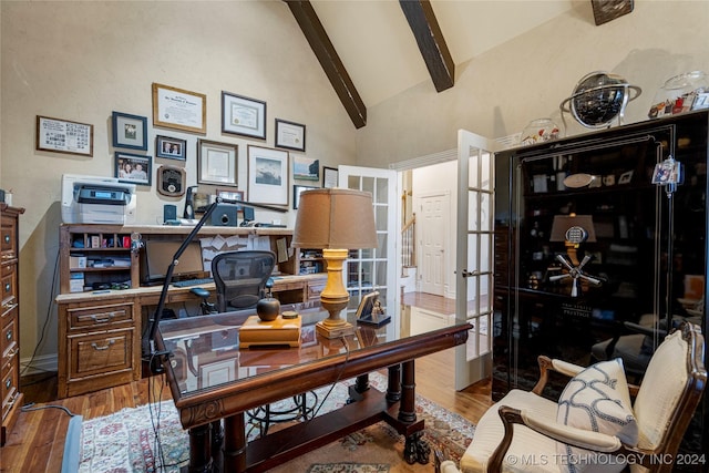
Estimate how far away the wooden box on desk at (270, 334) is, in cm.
129.4
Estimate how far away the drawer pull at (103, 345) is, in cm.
245.9
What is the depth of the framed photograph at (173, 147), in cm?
325.0
